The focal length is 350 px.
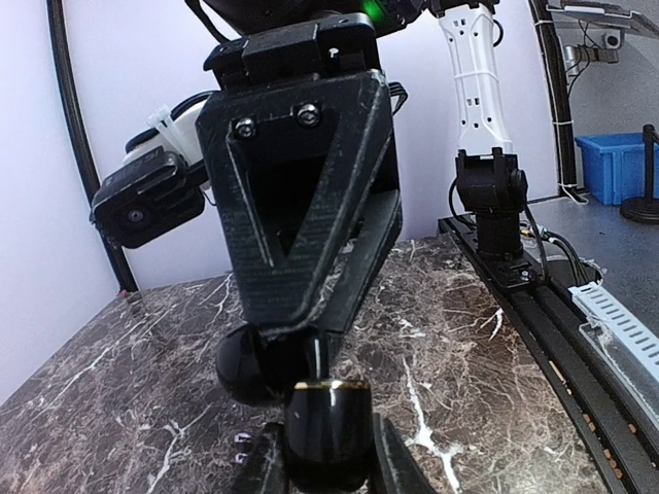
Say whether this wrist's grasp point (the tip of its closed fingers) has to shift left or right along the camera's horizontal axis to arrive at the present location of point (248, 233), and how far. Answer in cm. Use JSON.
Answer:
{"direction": "left", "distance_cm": 2.1}

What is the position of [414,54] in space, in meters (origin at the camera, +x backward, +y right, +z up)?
(-0.563, 0.170, 0.354)

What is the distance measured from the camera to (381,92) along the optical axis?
0.096 metres

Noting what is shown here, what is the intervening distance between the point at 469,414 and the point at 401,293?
0.716 ft

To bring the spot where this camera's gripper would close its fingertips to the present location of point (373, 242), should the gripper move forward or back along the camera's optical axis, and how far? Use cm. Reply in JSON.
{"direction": "forward", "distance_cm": 4.3}

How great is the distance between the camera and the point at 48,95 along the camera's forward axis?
0.574m

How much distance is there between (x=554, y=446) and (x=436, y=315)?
20.8 cm

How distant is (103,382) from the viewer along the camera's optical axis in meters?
0.384

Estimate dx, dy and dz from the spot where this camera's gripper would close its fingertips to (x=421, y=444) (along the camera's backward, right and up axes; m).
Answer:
(-0.132, 0.071, -0.089)

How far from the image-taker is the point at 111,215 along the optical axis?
0.145 m

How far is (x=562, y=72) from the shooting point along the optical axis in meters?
0.507

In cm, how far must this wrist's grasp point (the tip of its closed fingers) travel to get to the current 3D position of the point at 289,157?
8.6

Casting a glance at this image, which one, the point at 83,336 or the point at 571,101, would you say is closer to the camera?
the point at 83,336

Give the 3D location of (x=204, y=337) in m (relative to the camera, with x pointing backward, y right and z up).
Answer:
(-0.453, -0.159, -0.120)

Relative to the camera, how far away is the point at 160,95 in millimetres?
626

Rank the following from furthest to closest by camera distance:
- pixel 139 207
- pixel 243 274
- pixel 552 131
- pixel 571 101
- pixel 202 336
pixel 571 101
pixel 552 131
pixel 202 336
pixel 139 207
pixel 243 274

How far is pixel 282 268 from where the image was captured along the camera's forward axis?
0.085 meters

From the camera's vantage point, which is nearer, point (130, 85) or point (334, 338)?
point (334, 338)

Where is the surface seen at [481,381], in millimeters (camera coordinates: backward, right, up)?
(-265, 136, -113)

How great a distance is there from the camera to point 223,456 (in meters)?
0.251

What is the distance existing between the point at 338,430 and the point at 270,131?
0.086 m

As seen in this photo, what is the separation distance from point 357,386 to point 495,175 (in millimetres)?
373

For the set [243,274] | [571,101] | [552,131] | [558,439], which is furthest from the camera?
[571,101]

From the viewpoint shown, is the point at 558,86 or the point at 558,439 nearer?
the point at 558,439

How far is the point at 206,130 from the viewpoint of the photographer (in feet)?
0.349

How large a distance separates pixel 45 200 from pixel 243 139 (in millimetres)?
709

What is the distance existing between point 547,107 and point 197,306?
0.749 m
